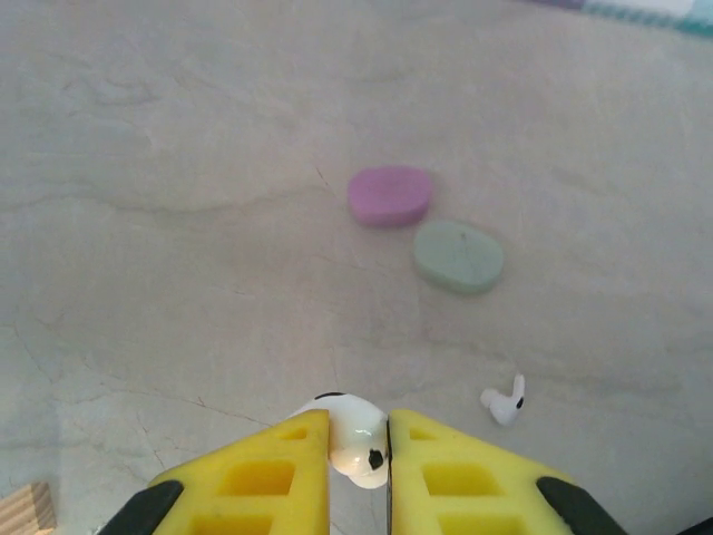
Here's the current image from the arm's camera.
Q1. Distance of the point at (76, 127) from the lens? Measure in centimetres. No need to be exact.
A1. 41 centimetres

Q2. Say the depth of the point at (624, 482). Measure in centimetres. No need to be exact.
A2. 24 centimetres

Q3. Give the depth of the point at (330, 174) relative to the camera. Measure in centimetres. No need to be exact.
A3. 35 centimetres

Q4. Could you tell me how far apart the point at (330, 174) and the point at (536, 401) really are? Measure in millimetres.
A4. 222 millimetres

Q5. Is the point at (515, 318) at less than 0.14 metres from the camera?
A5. no

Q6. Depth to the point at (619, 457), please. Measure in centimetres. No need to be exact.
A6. 25 centimetres

